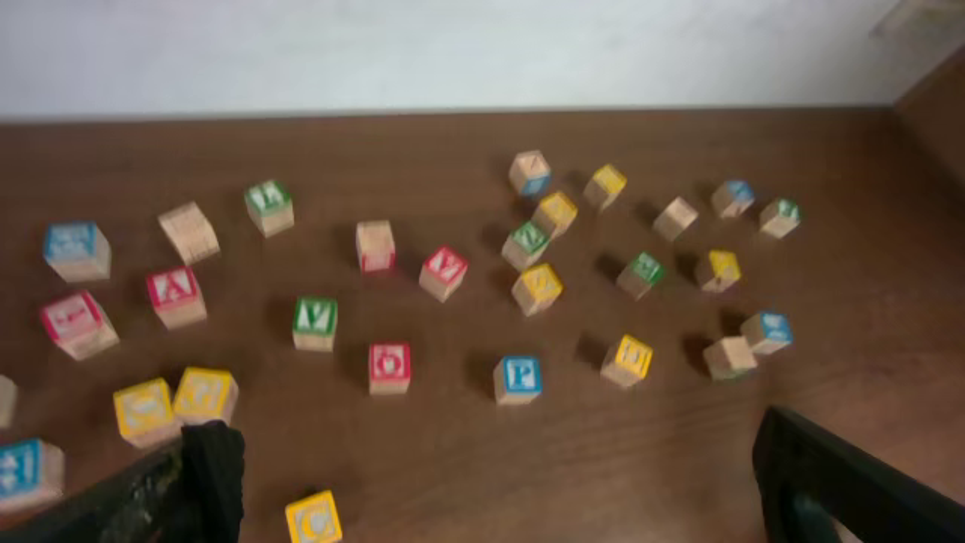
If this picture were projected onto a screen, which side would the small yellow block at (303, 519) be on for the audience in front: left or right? left
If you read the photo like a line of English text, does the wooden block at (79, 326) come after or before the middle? before
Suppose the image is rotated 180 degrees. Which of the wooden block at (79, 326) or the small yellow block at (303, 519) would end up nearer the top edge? the small yellow block
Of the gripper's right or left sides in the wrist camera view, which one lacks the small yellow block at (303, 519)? right
